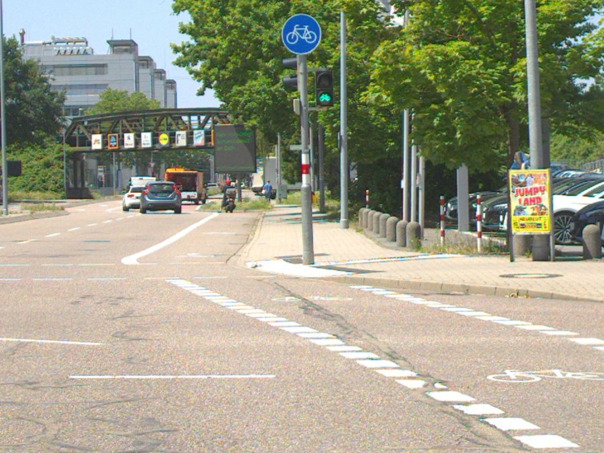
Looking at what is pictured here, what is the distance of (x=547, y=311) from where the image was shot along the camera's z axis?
70.6 ft

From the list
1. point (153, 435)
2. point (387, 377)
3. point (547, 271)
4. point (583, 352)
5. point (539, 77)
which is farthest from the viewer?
point (539, 77)

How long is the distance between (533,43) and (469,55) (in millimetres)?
2285

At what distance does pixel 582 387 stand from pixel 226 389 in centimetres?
231

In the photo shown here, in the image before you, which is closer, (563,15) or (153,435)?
(153,435)

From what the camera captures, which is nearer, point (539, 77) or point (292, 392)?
point (292, 392)

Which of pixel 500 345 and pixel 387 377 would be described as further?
pixel 500 345

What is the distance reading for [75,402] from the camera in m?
13.6

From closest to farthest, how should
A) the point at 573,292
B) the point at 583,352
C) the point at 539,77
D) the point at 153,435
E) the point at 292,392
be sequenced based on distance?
the point at 153,435 < the point at 292,392 < the point at 583,352 < the point at 573,292 < the point at 539,77

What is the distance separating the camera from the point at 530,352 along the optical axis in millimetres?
16710

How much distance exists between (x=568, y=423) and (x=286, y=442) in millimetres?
1808

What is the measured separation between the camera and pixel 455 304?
2317 centimetres

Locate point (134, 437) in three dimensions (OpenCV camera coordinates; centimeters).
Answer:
(-90, 113, 1179)

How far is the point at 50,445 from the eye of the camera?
1151 cm

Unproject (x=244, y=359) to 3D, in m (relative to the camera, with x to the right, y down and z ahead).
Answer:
(-0.43, 0.98, 16.40)

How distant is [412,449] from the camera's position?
37.3 ft

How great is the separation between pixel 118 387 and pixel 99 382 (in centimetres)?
52

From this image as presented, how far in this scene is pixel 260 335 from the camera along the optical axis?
18.7 meters

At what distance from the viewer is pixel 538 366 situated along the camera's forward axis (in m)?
15.6

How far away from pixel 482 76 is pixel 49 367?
17.2m

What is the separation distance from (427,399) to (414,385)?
0.84 metres

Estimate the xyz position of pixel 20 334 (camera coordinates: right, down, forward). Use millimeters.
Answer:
(-2449, 929, 19043)

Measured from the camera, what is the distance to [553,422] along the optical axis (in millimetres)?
12498
